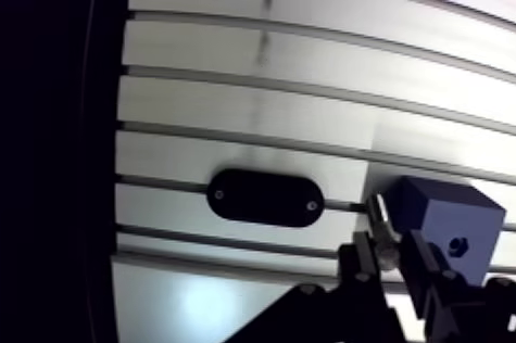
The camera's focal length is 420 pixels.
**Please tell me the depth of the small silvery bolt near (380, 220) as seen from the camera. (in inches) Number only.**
7.4

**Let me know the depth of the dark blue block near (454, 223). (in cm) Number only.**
32.0

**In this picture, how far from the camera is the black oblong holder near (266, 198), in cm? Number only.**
35.9

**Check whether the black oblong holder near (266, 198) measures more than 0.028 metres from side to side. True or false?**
true

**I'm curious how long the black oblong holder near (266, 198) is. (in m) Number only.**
0.105

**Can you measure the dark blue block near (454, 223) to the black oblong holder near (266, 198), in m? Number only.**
0.159

